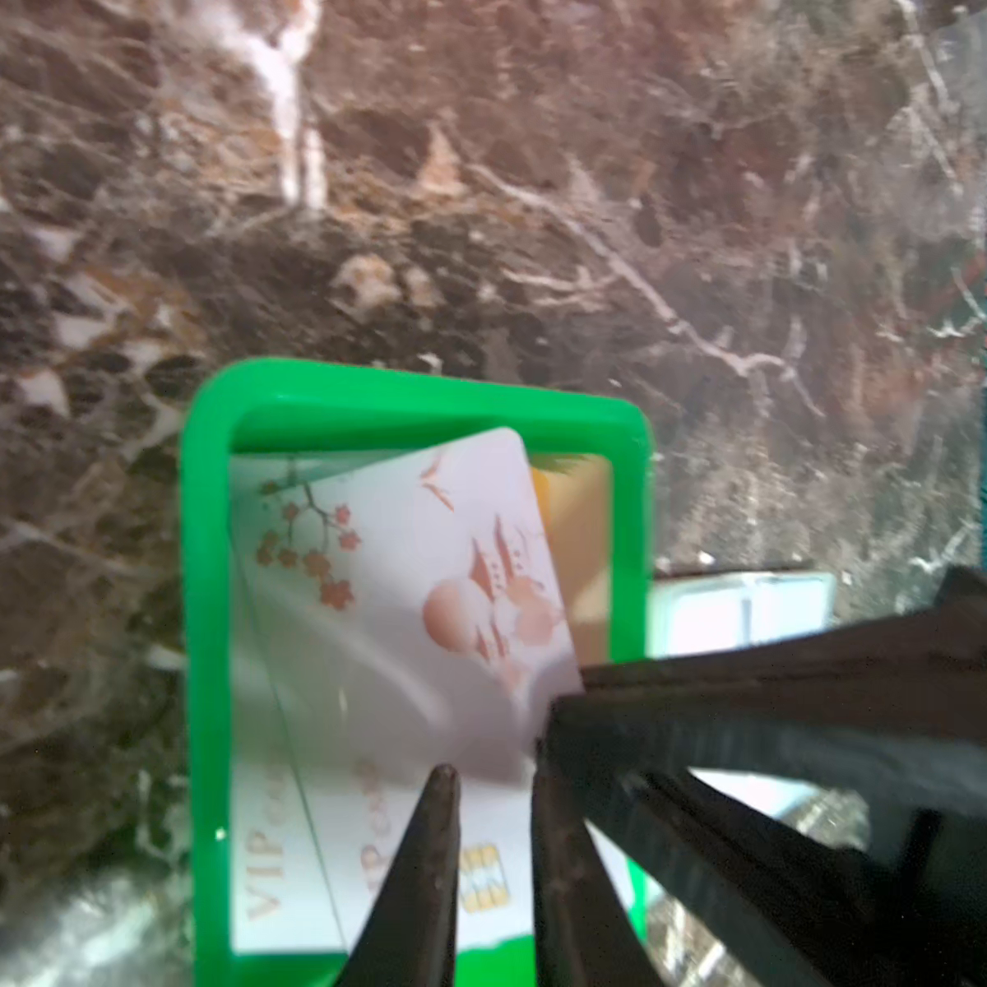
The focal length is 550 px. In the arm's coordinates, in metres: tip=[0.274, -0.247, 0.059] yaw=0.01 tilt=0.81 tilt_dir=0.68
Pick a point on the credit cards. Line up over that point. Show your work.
Credit cards: at (273, 862)
Spot straight below the gripper: (470, 786)
Error right in the image ≈ -0.024 m
Error up in the image ≈ -0.016 m
Image right, in the arm's axes = (cos(yaw), sin(yaw)) = (cos(0.01), sin(0.01)) = (1.000, 0.010)
Image up, in the arm's axes = (-sin(yaw), cos(yaw)) = (-0.010, 1.000)
Move = error right · image right + error up · image up = -0.024 · (1.000, 0.010) + (-0.016) · (-0.010, 1.000) = (-0.024, -0.016) m
New position = tip + move = (0.274, -0.247) + (-0.024, -0.016) = (0.250, -0.263) m
Distance to move = √((-0.024)² + (-0.016)²) = 0.029 m
Lined up before the move (within 0.02 m)? 0.029 ≥ 0.02, so no
